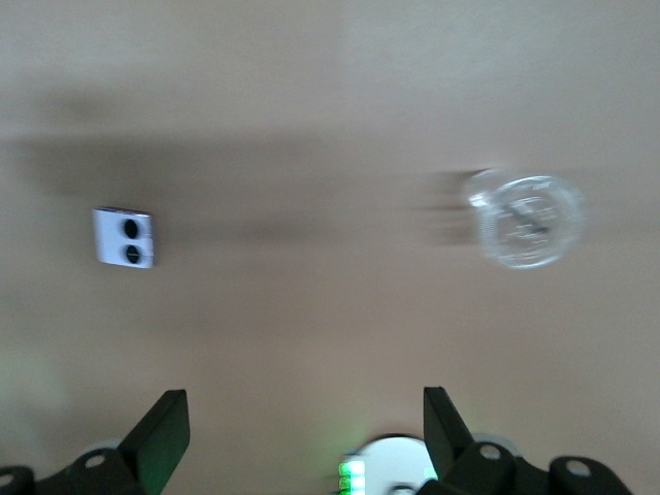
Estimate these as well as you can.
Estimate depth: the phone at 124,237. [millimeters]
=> Roughly 571 millimeters from the viewpoint.
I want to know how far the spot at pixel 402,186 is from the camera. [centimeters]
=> 53 centimeters or so.
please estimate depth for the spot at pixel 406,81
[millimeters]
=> I'd estimate 483 millimeters.
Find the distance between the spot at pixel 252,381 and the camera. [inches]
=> Close to 26 inches.
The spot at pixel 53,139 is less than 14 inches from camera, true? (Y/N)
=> N
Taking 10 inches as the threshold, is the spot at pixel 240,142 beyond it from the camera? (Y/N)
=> Y
